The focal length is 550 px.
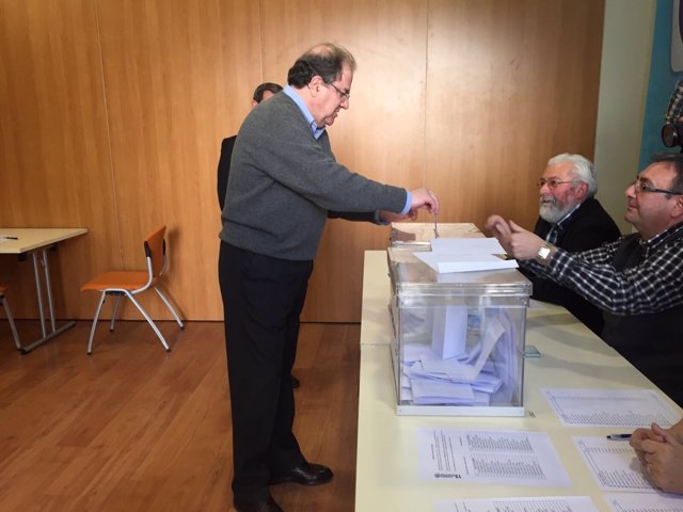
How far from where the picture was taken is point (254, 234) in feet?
5.59

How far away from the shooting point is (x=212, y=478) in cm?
221

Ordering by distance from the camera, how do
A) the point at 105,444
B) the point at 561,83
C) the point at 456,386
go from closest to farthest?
the point at 456,386, the point at 105,444, the point at 561,83

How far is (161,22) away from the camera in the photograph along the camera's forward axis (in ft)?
12.2

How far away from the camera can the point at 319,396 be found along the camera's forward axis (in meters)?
2.89

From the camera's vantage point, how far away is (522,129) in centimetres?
369

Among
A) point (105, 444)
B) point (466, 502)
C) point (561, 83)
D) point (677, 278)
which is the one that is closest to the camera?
point (466, 502)

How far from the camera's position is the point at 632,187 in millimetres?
1889

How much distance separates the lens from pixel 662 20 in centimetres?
295

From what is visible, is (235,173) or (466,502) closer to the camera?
(466,502)

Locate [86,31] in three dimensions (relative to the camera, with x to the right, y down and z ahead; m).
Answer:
(-1.76, -1.55, 3.77)

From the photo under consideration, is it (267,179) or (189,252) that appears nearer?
(267,179)

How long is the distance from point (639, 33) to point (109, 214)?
3.80m

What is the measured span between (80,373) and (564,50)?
3624mm

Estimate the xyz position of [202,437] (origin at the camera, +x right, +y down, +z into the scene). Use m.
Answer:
(-0.64, 0.83, 2.50)

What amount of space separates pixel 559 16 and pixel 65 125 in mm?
3462

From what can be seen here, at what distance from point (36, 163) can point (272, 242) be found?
313cm

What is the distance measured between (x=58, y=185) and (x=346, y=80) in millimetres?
3151

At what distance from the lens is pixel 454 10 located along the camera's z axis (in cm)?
356

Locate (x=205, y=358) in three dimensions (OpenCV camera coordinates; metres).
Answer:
(-0.85, 0.64, 3.41)

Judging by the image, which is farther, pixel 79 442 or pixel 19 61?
pixel 19 61

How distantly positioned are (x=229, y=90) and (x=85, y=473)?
2.55 metres

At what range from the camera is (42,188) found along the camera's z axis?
4043mm
